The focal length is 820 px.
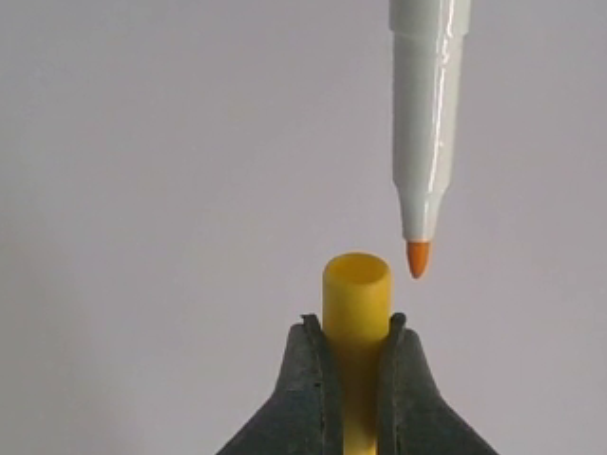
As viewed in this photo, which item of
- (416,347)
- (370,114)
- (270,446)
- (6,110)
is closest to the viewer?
(270,446)

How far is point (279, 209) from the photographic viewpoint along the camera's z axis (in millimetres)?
763

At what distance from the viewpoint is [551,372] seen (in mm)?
820

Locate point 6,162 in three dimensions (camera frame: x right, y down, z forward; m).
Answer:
(-0.247, -0.055, 0.710)

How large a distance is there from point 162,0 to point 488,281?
15.90 inches

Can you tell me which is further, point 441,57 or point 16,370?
point 16,370

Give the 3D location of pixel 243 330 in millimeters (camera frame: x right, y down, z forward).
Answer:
(-53, 95, 756)

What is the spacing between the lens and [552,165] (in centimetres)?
82.0

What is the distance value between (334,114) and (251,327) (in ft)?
0.699

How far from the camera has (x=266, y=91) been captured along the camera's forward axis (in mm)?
760

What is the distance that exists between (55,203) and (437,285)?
356 mm

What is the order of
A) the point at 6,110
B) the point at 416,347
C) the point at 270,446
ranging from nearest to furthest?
the point at 270,446 < the point at 416,347 < the point at 6,110

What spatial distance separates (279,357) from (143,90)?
27.0cm

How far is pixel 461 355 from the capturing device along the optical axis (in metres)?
0.795

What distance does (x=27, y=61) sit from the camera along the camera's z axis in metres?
0.713

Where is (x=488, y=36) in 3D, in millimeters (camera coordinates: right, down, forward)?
(185, -189, 803)

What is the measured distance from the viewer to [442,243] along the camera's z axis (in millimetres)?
790

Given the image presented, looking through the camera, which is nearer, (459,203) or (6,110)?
(6,110)

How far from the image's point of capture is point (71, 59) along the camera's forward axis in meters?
0.721

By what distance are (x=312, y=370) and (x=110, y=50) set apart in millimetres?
660

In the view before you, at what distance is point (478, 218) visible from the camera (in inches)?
31.44

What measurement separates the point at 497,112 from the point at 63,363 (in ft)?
1.539

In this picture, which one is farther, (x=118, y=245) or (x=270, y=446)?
(x=118, y=245)
